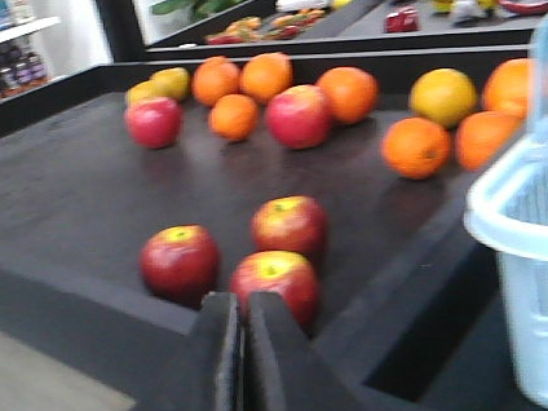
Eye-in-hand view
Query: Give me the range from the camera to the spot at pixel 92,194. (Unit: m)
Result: 0.966
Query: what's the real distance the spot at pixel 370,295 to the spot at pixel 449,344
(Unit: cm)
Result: 6.4
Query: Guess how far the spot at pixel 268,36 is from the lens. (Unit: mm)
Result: 1653
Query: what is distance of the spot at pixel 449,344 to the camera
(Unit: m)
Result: 0.467
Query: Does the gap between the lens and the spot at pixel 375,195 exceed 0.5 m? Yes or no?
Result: Yes
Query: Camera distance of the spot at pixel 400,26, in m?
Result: 1.338
